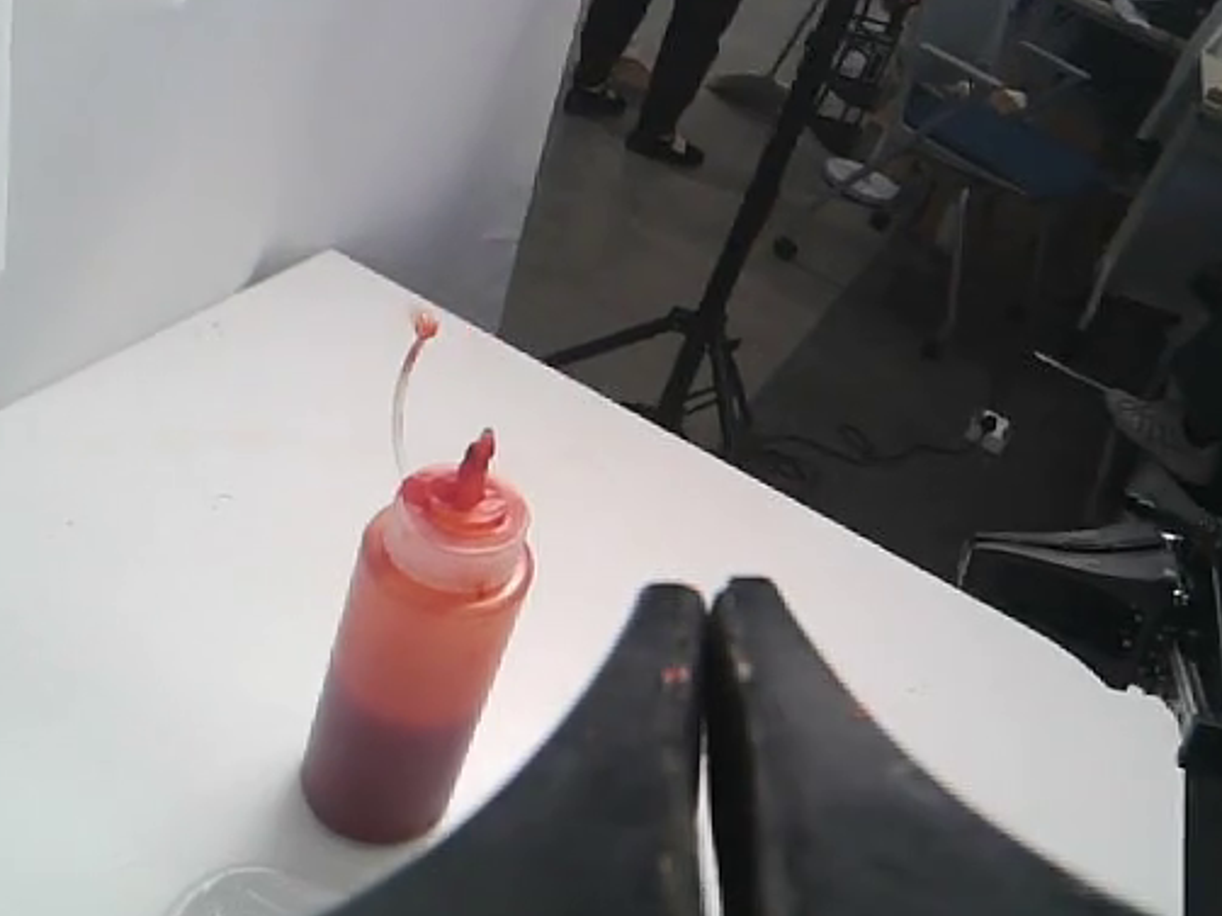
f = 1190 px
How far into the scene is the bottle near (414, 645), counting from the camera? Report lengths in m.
0.468 m
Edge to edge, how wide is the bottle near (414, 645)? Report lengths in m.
0.064 m
